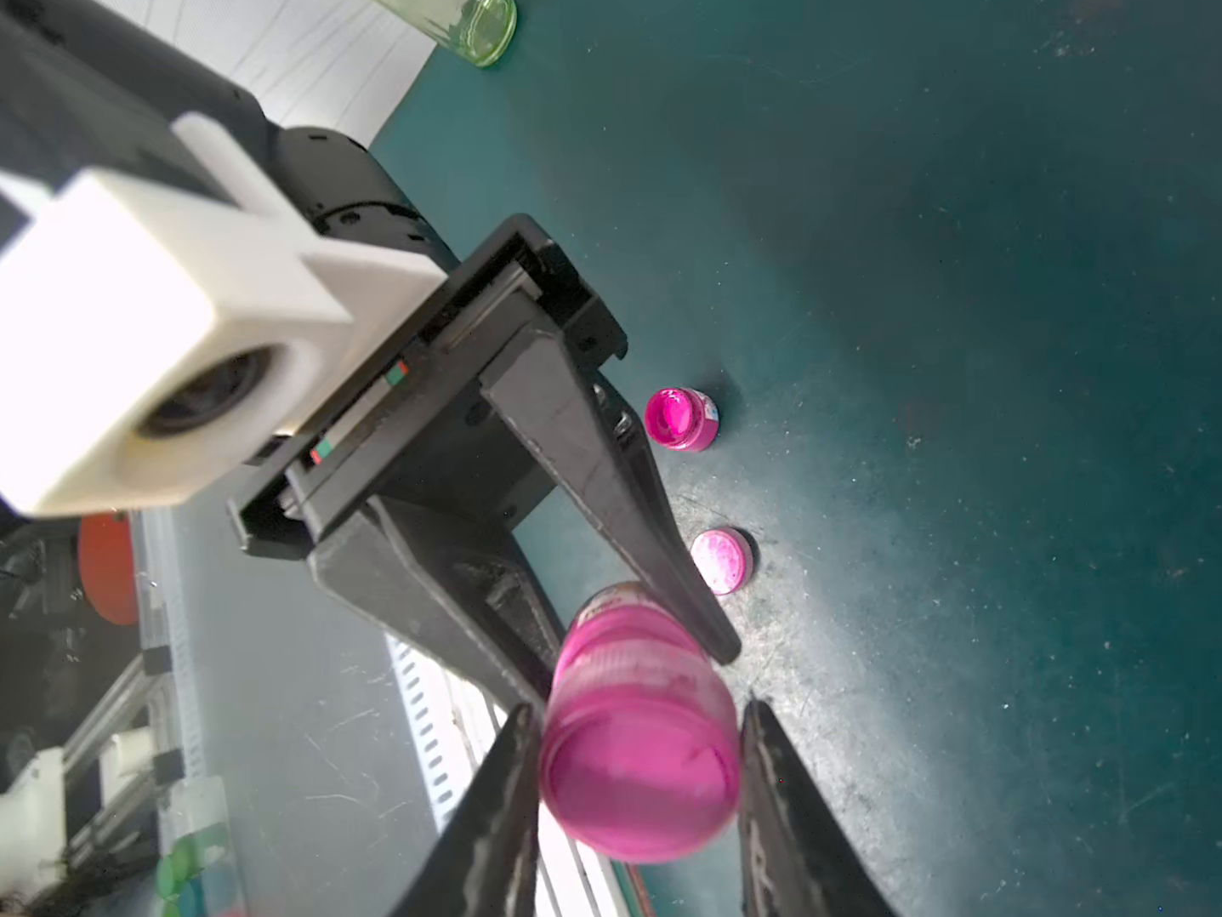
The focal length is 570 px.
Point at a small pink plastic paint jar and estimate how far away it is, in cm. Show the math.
Position in the image: (638, 758)
Endpoints: (546, 712), (737, 734)
Size in the image = √((737 − 546)² + (734 − 712)²) = 192 px
Actual size ≈ 2.9 cm
Depth = focal length × actual size / size in the image = 570 × 2.9 / 192 = 8.6 cm
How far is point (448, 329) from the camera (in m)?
0.131
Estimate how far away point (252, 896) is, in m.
0.519
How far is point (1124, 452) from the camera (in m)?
0.234
